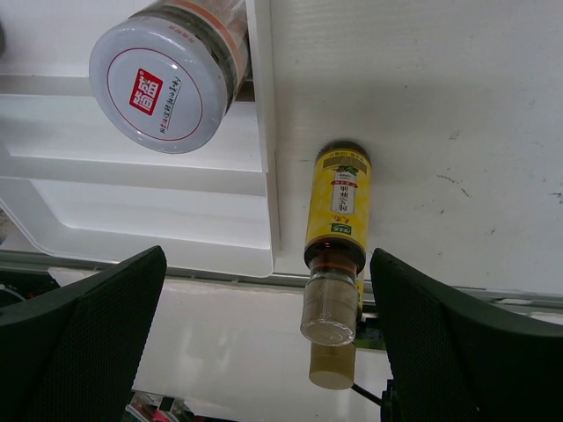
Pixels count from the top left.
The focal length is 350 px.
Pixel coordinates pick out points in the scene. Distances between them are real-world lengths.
Q: distance between point (203, 83) and point (439, 327)? Reply in plain English.
It's about 12.8 centimetres.
Which has the lower depth value, point (316, 379) or point (203, 83)? Reply in plain English.
Point (203, 83) is nearer the lens.
Which has the larger depth value, point (439, 327) or point (323, 102)? Reply in plain English.
It's point (323, 102).
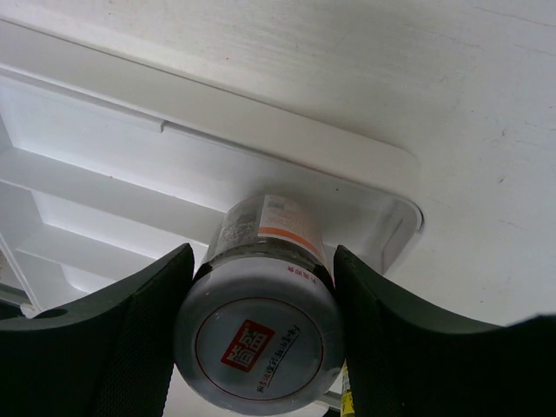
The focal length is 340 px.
Q: distance between point (202, 293) and point (298, 311)? Reply in plain English.
It's about 3.1 centimetres.
Which has the lower depth value, point (298, 311) or point (152, 105)? Reply in plain English.
Point (298, 311) is nearer the lens.
Which has the larger depth value, point (202, 293) or point (148, 112)? Reply in plain English.
It's point (148, 112).
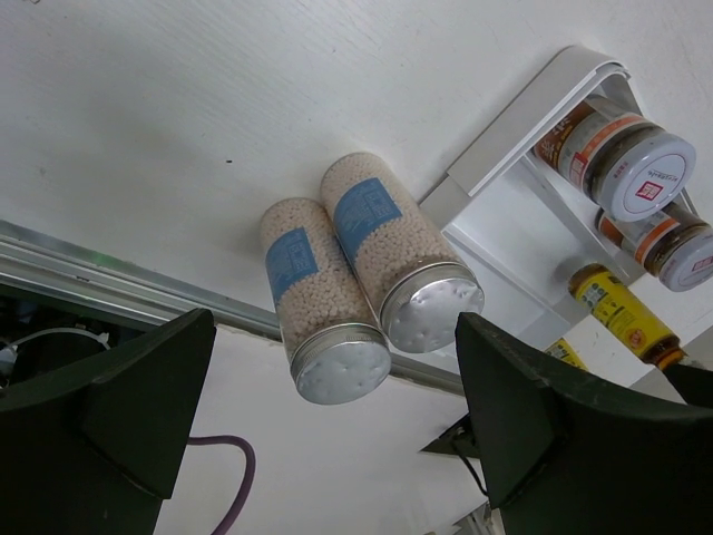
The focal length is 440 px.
Q: distance between point (414, 91) and point (284, 493)? Reply in plain English.
It's about 57.2 centimetres.
Which has the lower depth value, point (487, 489) or point (284, 493)? Reply in plain English.
Point (487, 489) is nearer the lens.
Which has the larger depth value, point (383, 395) or point (76, 201)? Reply in plain English.
It's point (383, 395).
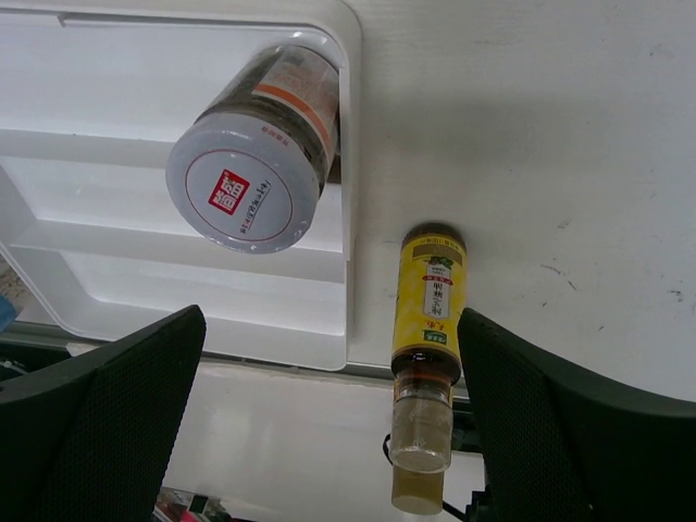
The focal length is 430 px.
Q: distance between point (556, 375) and point (289, 352)? Reply in plain English.
It's about 31.0 centimetres.
Which has the lower depth value, point (61, 61) or point (527, 395)? Reply in plain English.
Point (527, 395) is nearer the lens.
Which has the larger depth value, point (285, 491) or point (556, 375)? Reply in plain English.
It's point (285, 491).
